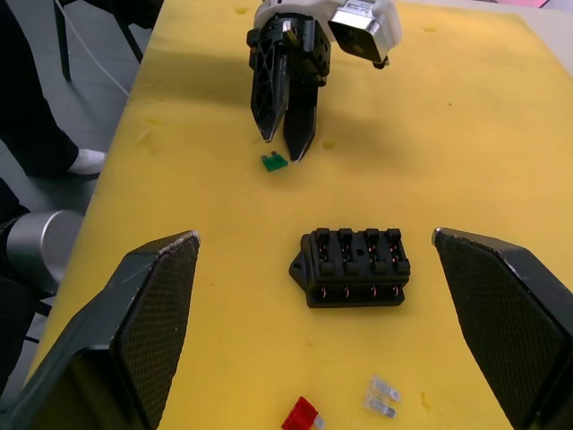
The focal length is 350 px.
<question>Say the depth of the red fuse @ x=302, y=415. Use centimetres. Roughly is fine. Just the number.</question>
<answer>19</answer>
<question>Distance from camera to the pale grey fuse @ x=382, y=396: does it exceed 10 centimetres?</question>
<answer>yes</answer>
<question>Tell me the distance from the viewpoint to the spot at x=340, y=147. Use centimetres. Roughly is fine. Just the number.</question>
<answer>32</answer>
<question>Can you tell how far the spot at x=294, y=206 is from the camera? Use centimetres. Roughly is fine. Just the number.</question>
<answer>27</answer>
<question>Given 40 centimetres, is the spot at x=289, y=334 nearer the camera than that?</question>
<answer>yes</answer>
